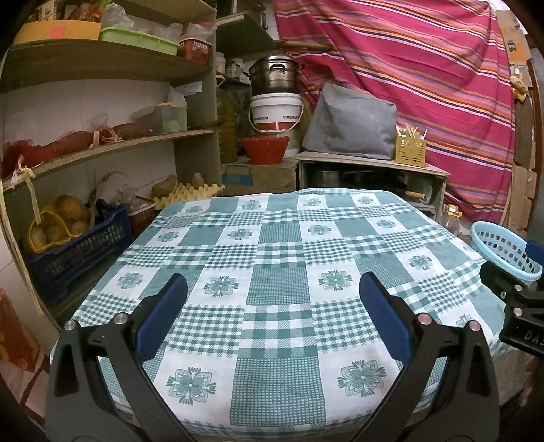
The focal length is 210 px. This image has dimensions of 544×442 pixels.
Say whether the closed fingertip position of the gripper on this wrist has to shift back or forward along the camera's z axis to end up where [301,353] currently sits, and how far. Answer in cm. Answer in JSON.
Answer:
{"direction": "forward", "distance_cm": 4.4}

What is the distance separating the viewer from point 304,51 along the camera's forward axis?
1.04m

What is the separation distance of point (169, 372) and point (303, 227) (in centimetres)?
35.4

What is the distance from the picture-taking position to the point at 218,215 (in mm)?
503

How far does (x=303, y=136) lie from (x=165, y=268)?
3.510 feet

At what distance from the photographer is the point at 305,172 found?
1.00 meters

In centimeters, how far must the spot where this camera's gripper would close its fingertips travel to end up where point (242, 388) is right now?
12.1

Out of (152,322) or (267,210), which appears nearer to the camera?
(152,322)

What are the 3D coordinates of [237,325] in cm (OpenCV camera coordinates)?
(-3.9, 12.2, 21.1)

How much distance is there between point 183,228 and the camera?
0.44m

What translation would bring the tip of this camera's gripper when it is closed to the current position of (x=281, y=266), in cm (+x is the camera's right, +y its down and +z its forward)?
(1.5, 4.0, 18.3)

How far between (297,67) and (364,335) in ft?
4.12

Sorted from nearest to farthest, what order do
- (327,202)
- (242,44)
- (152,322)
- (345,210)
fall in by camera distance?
(152,322)
(345,210)
(327,202)
(242,44)

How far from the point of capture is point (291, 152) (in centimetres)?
111.4

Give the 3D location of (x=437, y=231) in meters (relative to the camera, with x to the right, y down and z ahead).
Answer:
(0.368, 0.033, 0.359)

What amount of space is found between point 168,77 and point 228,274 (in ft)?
2.94

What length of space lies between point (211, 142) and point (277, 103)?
0.41 metres

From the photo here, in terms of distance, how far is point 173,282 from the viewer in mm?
93

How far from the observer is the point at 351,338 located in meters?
0.18

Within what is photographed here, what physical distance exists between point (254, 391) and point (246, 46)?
4.872 feet

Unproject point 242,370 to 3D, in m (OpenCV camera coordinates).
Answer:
(-0.027, 0.144, 0.157)

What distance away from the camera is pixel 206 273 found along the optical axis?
0.30 m

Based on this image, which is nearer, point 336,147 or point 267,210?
point 267,210

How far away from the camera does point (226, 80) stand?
981 millimetres

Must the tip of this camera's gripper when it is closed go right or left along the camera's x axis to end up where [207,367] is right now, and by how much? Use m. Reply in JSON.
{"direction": "left", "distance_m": 0.062}

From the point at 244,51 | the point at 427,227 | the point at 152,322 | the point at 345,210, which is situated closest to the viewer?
the point at 152,322

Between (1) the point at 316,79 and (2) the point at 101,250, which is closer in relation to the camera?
(2) the point at 101,250
